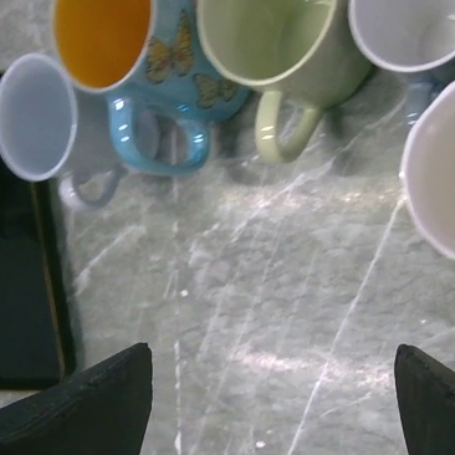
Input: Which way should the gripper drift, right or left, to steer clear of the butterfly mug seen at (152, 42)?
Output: right
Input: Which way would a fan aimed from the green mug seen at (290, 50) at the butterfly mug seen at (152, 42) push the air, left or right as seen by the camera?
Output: left
